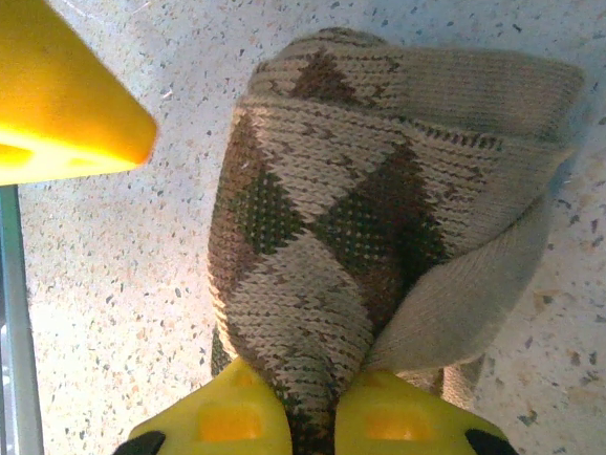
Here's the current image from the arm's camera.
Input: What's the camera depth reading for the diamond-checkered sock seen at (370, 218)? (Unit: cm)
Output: approx. 7.8 cm
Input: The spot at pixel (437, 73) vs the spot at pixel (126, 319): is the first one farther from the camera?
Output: no
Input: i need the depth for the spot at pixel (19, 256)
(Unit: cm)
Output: approx. 25.0 cm
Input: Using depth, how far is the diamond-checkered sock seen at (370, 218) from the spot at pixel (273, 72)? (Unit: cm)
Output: approx. 3.5 cm
